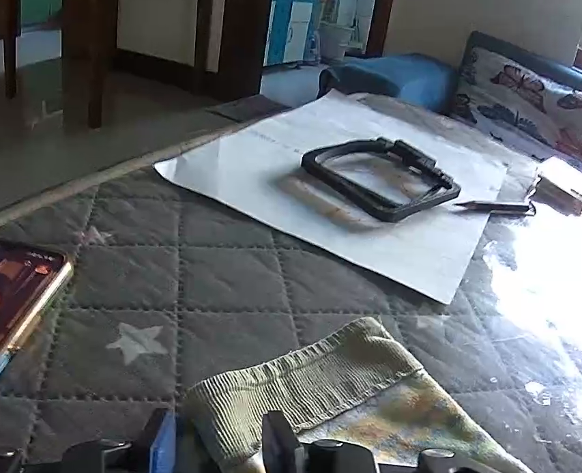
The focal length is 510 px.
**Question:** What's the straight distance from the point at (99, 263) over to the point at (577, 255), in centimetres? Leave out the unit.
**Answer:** 35.2

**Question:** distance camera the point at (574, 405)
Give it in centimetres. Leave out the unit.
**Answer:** 22.1

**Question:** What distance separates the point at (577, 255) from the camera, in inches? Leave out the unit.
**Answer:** 14.4

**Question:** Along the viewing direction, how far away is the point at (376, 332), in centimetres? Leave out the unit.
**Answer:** 22.3

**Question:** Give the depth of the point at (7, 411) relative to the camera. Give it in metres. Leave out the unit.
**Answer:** 0.161

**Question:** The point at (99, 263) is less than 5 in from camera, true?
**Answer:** no

